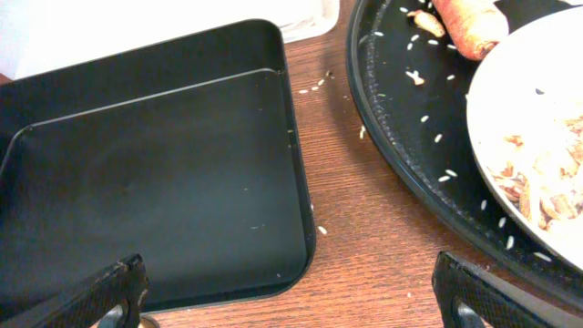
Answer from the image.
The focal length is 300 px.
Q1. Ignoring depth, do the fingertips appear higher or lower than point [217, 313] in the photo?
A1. higher

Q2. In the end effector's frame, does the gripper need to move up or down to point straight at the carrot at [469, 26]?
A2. up

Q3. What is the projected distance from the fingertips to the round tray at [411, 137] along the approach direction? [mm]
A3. 108 mm

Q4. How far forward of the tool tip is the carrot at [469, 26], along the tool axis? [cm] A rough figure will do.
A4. 14 cm

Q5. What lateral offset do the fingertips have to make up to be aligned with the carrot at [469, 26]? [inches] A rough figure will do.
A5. 5 in to the right

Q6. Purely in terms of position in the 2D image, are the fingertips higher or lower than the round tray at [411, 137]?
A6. lower

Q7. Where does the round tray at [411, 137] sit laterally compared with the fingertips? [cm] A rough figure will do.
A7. 8 cm to the right

